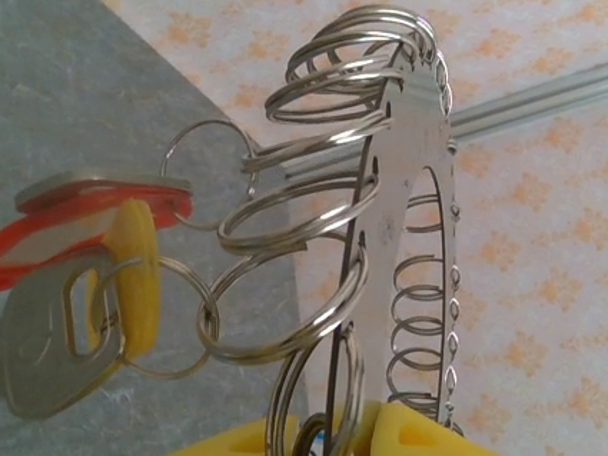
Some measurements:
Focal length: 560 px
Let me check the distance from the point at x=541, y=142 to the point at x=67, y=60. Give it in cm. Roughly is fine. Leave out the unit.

62

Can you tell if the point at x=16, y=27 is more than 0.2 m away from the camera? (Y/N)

Y

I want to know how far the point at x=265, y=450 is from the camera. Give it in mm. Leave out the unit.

78

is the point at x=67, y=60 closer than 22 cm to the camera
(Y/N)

N

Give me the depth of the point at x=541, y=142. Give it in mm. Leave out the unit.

785

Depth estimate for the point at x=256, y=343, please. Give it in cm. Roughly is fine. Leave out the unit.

66

